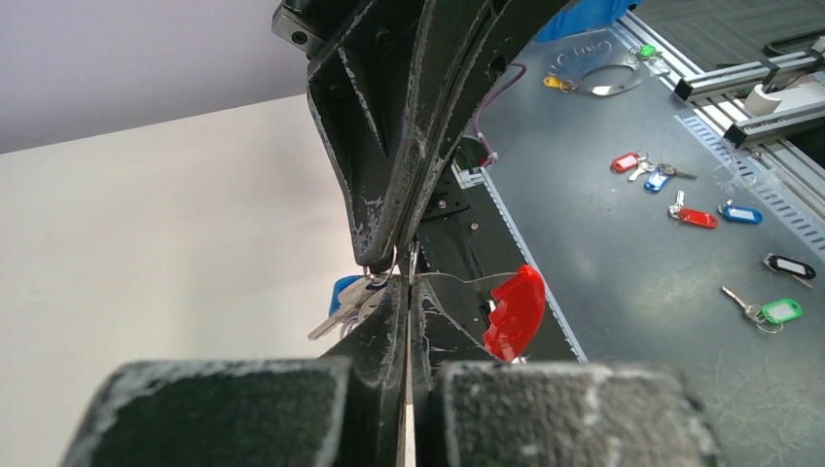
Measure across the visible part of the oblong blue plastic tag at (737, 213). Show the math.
Physical size ≈ 5.1 cm
Edges: (721, 212), (762, 217)
Size in the image = sqrt((762 - 721)^2 + (217 - 212)^2) = 41 px
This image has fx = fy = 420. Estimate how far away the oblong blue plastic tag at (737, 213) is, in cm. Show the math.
Distance from the camera = focal length * physical size / size in the image = 420 * 5.1 / 41 = 52.2 cm
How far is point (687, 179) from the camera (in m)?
0.588
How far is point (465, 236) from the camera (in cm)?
54.3
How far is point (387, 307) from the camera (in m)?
0.113
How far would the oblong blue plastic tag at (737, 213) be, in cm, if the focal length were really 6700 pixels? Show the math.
Distance from the camera = focal length * physical size / size in the image = 6700 * 5.1 / 41 = 833.4 cm
